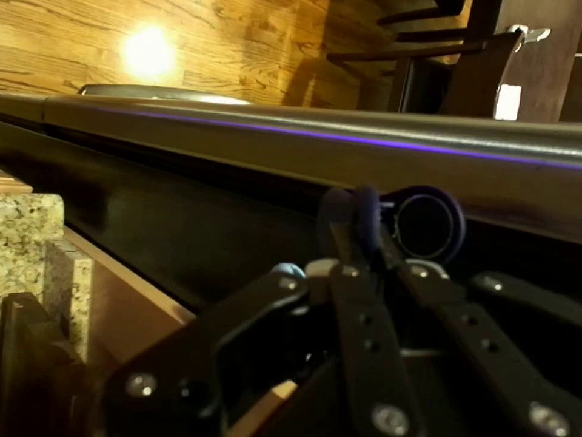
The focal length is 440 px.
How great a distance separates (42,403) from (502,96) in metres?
1.77

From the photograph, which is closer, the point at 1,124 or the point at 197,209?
the point at 197,209

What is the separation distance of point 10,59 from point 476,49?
161.5cm

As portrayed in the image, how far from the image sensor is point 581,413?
0.07 meters

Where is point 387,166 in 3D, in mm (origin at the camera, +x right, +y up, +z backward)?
(54, 29, -251)

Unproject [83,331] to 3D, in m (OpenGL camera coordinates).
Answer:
(-0.231, -0.126, -0.491)

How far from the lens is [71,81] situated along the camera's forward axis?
144.1 centimetres

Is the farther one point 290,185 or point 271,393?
point 290,185

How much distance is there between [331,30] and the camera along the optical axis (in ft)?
7.49

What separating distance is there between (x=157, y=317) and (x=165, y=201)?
118mm

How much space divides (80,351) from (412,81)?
1.81 metres

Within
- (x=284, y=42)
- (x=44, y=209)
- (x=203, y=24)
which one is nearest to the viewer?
(x=44, y=209)

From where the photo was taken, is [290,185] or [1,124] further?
[1,124]

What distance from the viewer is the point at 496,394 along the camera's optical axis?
76mm

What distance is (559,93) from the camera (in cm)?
208.8

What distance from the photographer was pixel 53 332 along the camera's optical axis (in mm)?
428

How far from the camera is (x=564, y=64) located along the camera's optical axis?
2.06 m

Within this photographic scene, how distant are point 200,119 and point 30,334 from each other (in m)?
0.27

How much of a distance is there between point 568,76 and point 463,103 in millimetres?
722

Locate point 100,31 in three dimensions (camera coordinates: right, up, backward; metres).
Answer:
(-0.639, 0.625, -1.476)

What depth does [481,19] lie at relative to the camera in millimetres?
1728

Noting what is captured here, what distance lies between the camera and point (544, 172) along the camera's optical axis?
0.20m

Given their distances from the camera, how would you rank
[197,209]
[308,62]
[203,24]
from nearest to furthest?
[197,209]
[203,24]
[308,62]
